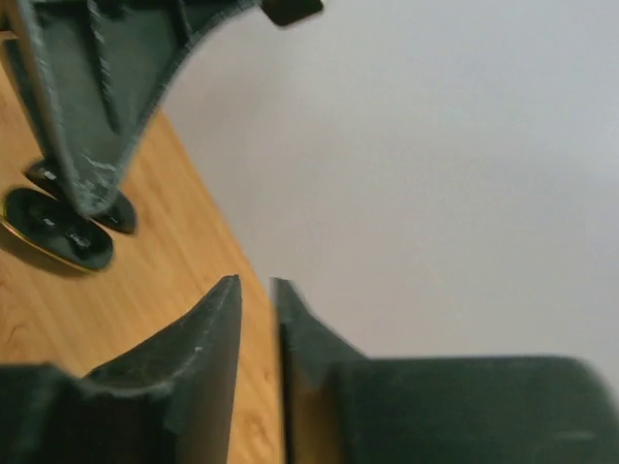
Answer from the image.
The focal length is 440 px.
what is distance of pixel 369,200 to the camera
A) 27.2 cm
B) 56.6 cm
B)
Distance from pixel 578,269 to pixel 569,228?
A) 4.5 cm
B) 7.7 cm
A)
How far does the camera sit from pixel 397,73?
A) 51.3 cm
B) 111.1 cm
A)
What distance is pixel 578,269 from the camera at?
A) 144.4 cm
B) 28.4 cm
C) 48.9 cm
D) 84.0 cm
C)
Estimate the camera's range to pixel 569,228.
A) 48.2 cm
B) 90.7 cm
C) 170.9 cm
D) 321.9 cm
A)
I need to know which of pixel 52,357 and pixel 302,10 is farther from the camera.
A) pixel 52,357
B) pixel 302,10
A)
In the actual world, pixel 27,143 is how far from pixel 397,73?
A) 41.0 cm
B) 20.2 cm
A)
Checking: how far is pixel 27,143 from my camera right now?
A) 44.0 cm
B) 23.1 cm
A)
